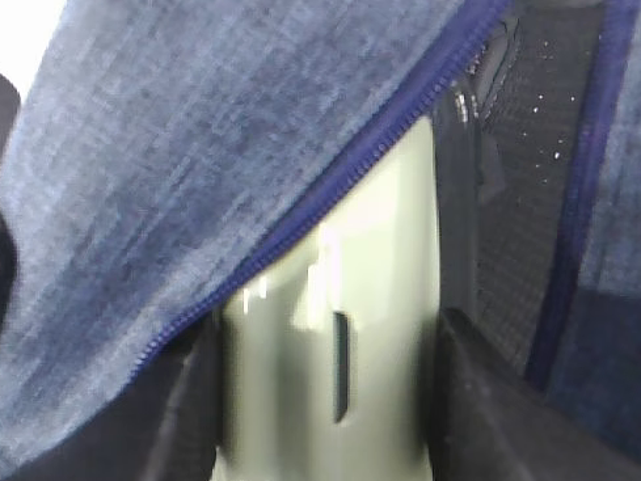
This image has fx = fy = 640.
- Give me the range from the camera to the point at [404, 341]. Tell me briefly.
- It's about 102 mm away.
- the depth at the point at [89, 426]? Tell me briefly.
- The camera is 83 mm from the point at [89, 426].
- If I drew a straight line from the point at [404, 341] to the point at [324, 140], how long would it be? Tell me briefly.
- Looks like 34 mm.
